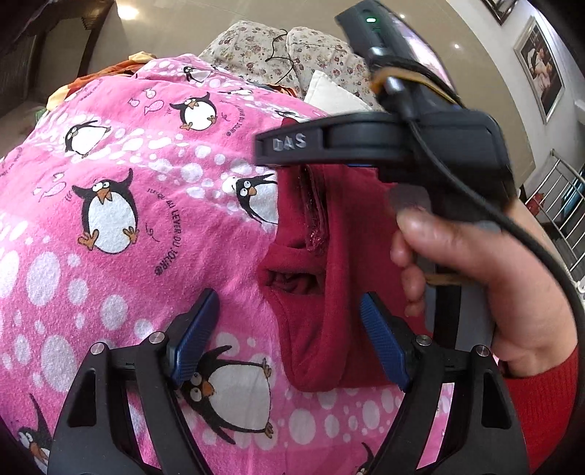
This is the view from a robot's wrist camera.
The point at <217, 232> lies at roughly 13.2 centimetres from the camera.
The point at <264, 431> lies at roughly 8.6 centimetres from the camera.
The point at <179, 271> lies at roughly 10.3 centimetres from the camera.
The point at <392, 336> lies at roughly 7.7 centimetres from the camera.
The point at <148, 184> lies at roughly 11.5 centimetres from the camera.
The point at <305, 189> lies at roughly 14.5 centimetres from the camera.
